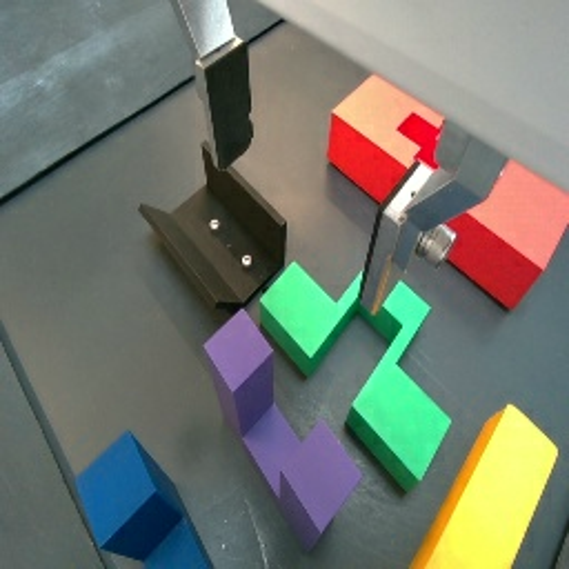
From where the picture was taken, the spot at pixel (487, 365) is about 307 millimeters away.
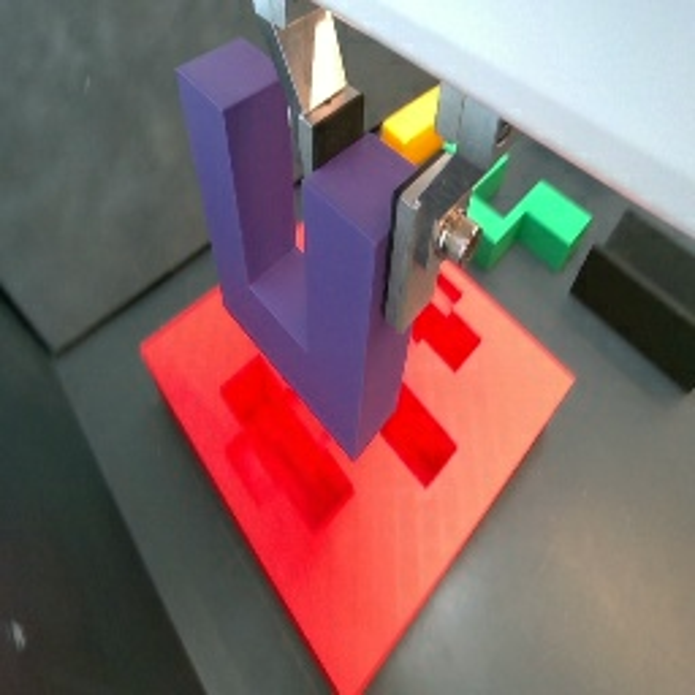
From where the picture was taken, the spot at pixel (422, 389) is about 305 millimeters away.
